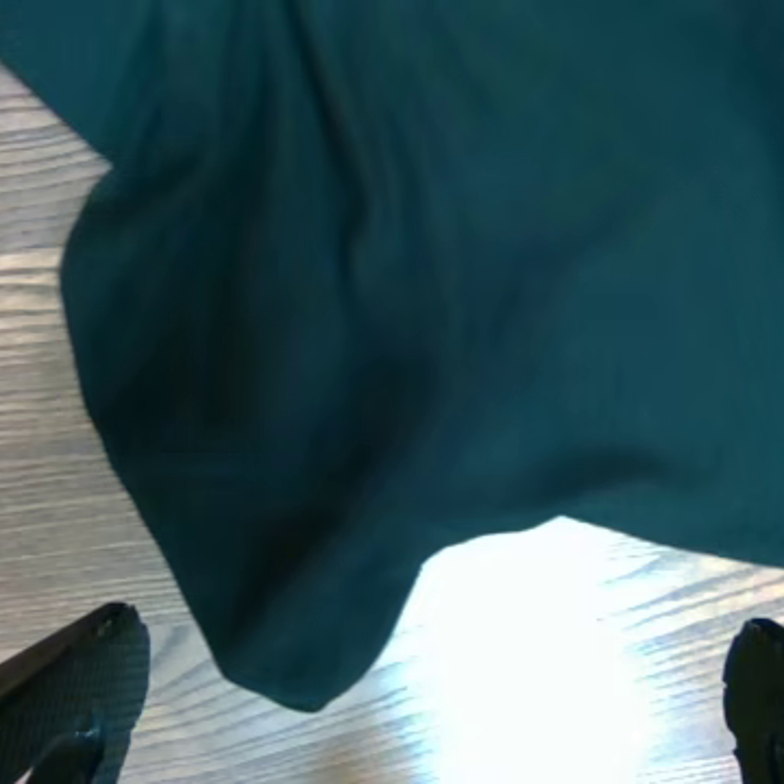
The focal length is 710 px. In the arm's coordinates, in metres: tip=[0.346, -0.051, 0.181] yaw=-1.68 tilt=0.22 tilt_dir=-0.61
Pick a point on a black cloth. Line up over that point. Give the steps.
Black cloth: pixel (660, 268)
Going straight down, the gripper lands at: (389, 357)
Error right in the picture ~ 0.106 m
Error up in the picture ~ 0.033 m
Picture right, in the arm's axes = (cos(yaw), sin(yaw)) = (cos(-1.68), sin(-1.68)) = (-0.109, -0.994)
Picture up, in the arm's axes = (-sin(yaw), cos(yaw)) = (0.994, -0.109)
Move = error right * picture right + error up * picture up = 0.106 * (-0.109, -0.994) + 0.033 * (0.994, -0.109) = (0.021, -0.109) m
Goal = tip + move = (0.346, -0.051) + (0.021, -0.109) = (0.367, -0.160) m
Length of the move = sqrt(0.021**2 + (-0.109)**2) = 0.111 m
Already lined up (within 0.02 m)? 0.111 >= 0.02, so no
